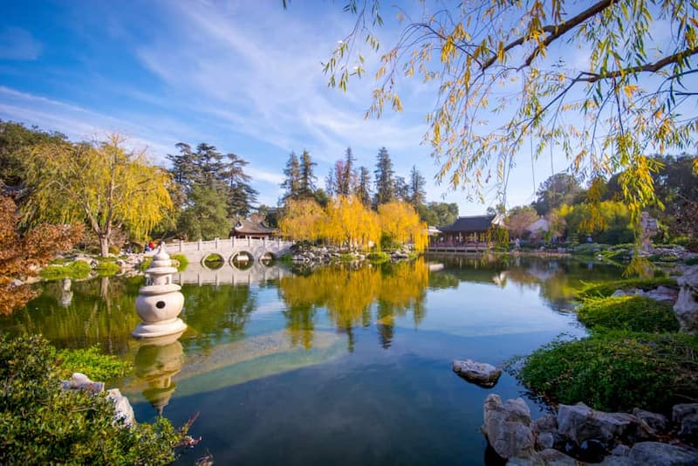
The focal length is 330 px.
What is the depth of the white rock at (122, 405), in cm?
332.8
